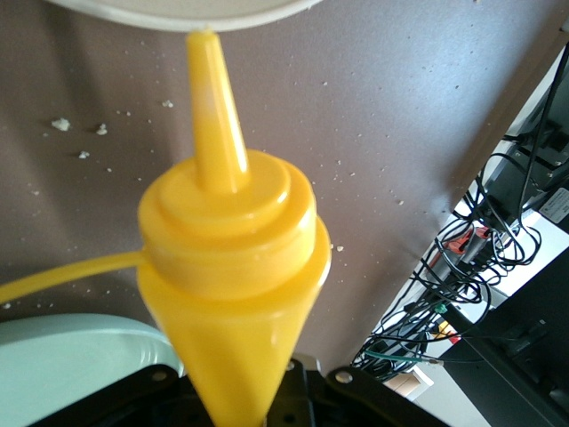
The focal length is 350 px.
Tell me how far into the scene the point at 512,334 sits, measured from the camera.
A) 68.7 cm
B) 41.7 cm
A
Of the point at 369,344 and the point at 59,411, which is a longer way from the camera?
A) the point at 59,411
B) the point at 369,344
B
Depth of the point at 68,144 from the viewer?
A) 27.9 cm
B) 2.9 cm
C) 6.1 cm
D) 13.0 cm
D
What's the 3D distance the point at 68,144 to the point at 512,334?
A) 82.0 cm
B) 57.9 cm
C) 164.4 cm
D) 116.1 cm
A
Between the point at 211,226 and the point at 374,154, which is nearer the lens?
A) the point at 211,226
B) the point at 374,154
A
